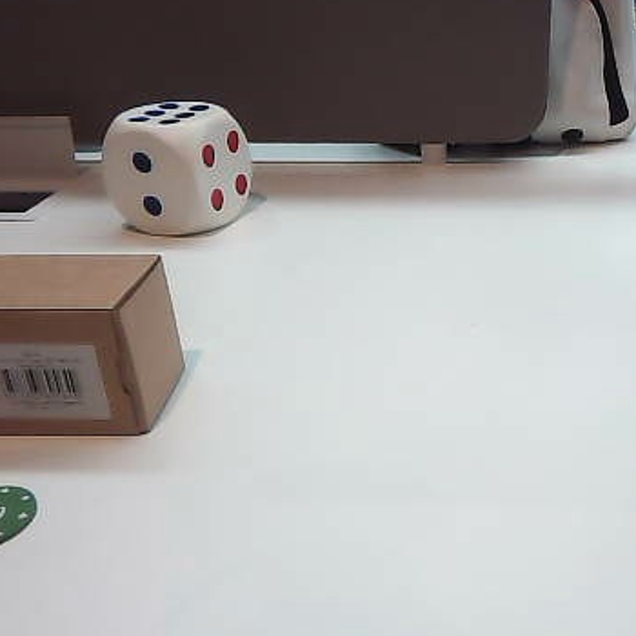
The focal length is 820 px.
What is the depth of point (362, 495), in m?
0.353
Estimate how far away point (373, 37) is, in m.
0.696
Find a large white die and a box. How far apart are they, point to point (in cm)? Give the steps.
Large white die: pixel (178, 166), depth ≈ 58.7 cm
Box: pixel (37, 344), depth ≈ 37.6 cm
Offset in the image plane ≈ 12.8 cm
Depth offset = 58.7 - 37.6 = 21.1 cm
Straight-line distance = √(offset in the image plane² + depth offset²) = √(12.8² + 21.1²) = 24.7 cm
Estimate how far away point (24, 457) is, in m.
0.385
